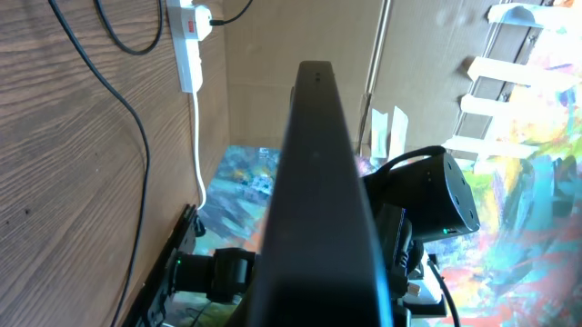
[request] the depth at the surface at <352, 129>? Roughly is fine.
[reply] Estimated at 98 cm.
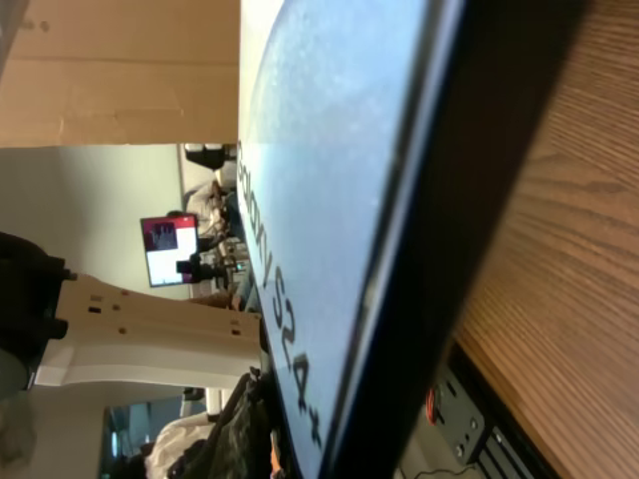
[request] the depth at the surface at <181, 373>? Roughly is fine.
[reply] Estimated at 31 cm.
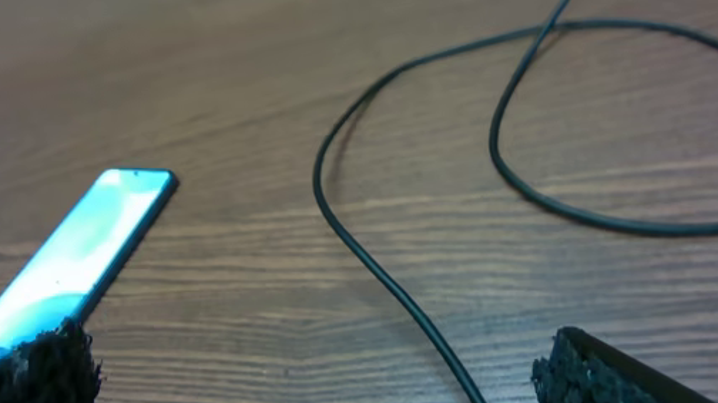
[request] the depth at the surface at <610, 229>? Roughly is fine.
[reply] Estimated at 22 cm.
